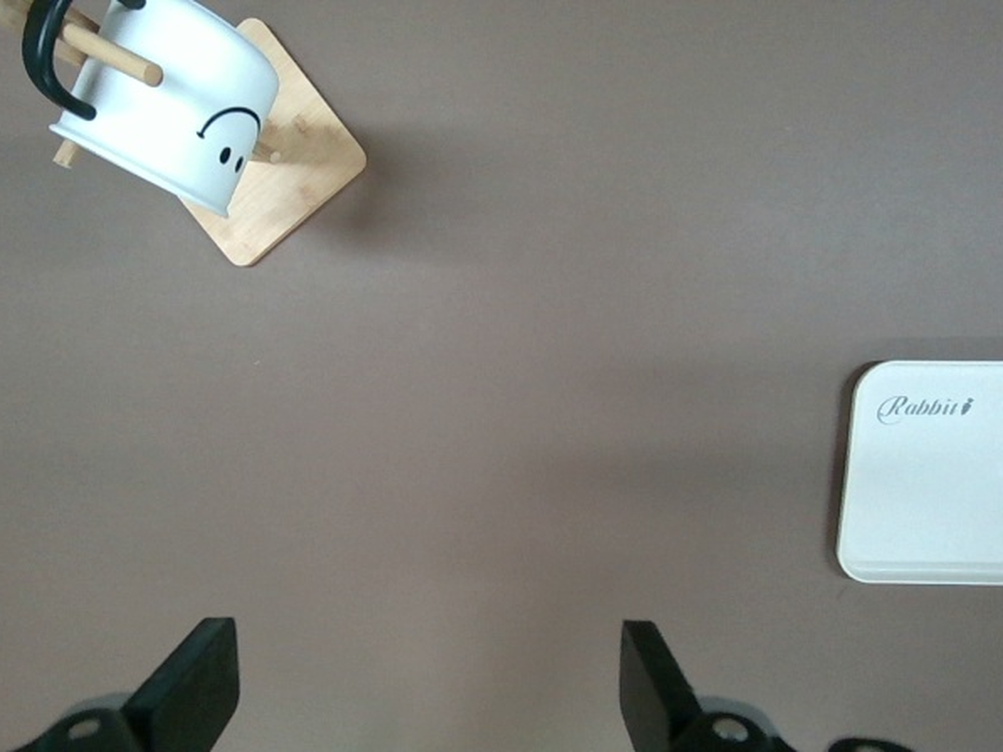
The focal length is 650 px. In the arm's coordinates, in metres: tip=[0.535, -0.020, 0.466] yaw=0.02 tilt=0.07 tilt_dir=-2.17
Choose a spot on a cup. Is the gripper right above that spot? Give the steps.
Cup: at (183, 133)
Going straight down, the gripper lands at: (479, 404)
Offset right in the picture ≈ -0.137 m
Offset up in the picture ≈ 0.181 m
Picture right, in the arm's axes = (cos(yaw), sin(yaw)) = (cos(0.02), sin(0.02)) = (1.000, 0.020)
Picture up, in the arm's axes = (-sin(yaw), cos(yaw)) = (-0.020, 1.000)
Move = offset right · picture right + offset up · picture up = -0.137 · (1.000, 0.020) + 0.181 · (-0.020, 1.000) = (-0.141, 0.178) m
New position = tip + move = (0.535, -0.020) + (-0.141, 0.178) = (0.394, 0.158) m
Length of the move = √((-0.141)² + 0.178²) = 0.227 m
Lined up (within 0.02 m)? 0.227 ≥ 0.02, so no
